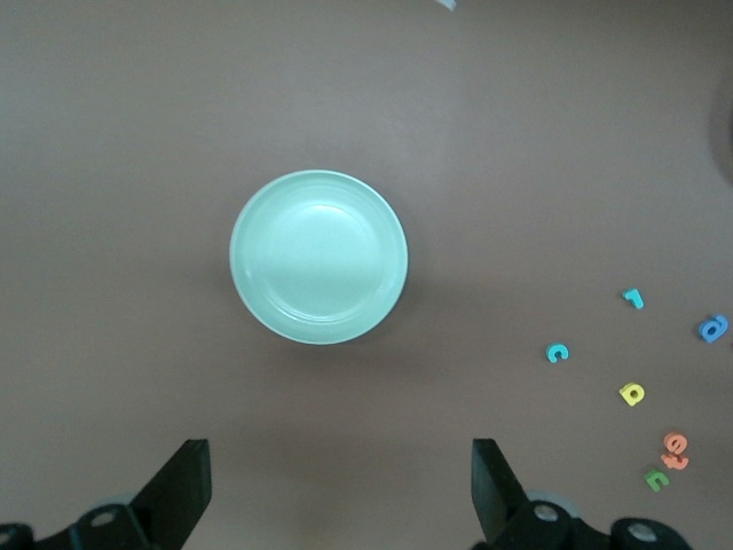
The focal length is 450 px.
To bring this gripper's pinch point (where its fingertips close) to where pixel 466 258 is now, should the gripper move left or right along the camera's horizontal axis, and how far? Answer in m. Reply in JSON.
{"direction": "right", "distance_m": 0.125}

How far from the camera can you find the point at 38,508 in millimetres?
579

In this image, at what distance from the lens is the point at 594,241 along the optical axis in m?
0.52

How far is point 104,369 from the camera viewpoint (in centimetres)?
54.6

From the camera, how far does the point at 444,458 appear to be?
0.57 meters

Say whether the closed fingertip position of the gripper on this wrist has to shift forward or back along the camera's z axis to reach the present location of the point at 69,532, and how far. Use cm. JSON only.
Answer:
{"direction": "back", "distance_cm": 6.4}

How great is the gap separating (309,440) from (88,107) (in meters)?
0.47

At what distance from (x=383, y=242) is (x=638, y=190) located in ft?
1.00

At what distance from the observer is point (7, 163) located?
1.644 feet

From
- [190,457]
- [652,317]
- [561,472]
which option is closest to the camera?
[190,457]

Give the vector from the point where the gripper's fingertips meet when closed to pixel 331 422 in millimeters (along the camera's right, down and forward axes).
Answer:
(-38, 118, 397)

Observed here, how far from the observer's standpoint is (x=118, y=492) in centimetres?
57.6

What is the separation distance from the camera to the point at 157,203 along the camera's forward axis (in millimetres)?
511

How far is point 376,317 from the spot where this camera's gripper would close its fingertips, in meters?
0.35

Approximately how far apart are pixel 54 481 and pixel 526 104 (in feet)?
2.46

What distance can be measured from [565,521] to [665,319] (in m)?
0.55

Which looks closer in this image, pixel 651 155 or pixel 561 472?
pixel 651 155

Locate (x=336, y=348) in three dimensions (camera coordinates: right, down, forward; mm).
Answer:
(-41, 84, 544)

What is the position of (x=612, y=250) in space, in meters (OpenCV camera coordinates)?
(0.289, -0.035, 0.526)

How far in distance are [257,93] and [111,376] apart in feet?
1.26

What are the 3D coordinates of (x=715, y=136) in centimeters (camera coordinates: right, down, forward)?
(39.5, -16.4, 50.4)

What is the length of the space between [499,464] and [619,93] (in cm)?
51.2

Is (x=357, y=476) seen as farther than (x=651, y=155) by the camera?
Yes

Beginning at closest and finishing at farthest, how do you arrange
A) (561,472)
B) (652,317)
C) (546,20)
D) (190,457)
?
(190,457) < (546,20) < (652,317) < (561,472)

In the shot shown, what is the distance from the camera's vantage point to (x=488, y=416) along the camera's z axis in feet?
1.84

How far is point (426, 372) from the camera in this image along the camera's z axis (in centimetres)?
55.1

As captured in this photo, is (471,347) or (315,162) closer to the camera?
(315,162)
